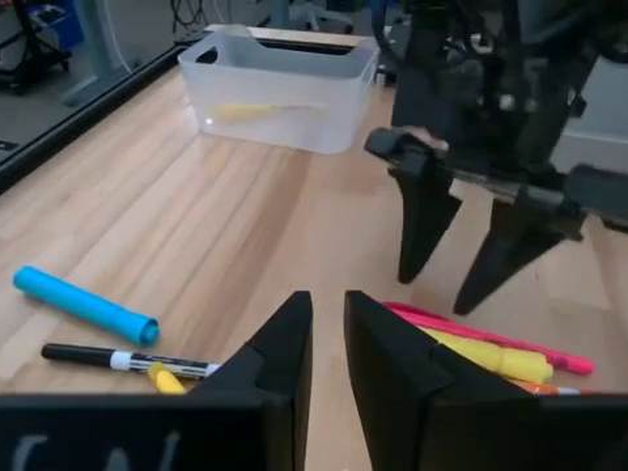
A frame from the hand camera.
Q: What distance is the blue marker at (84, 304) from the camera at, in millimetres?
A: 271 millimetres
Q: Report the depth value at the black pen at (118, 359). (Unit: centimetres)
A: 24.7 centimetres
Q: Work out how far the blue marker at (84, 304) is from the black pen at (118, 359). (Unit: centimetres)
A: 5.1 centimetres
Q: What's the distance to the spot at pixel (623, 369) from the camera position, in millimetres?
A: 268 millimetres
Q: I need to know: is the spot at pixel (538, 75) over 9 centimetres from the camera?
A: yep
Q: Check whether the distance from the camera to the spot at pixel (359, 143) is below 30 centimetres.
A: nope
